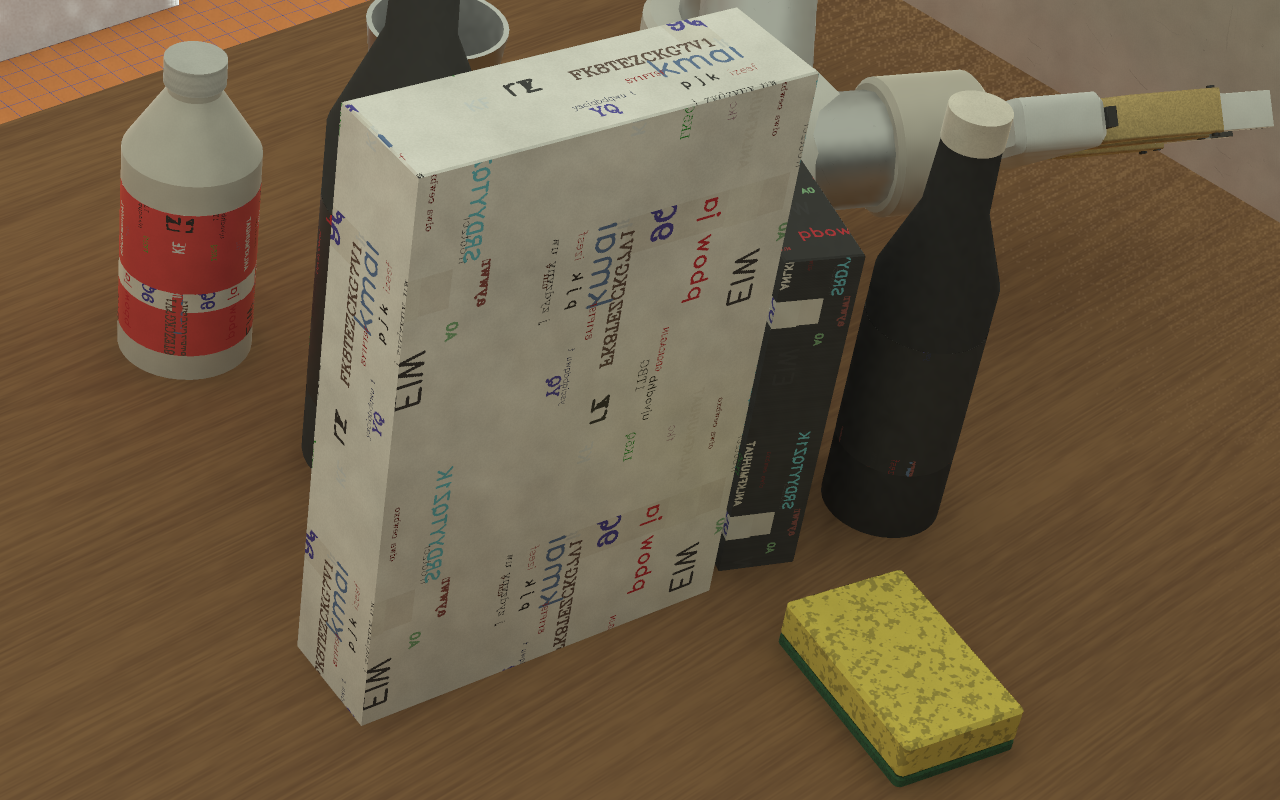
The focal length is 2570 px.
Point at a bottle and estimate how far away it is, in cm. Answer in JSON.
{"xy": [189, 223], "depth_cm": 123.1}
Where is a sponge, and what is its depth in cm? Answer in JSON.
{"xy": [900, 677], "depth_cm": 115.4}
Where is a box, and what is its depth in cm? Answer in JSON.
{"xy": [540, 349], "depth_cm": 104.2}
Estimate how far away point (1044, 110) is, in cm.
132.8
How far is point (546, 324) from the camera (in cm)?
103.5
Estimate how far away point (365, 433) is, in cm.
103.7
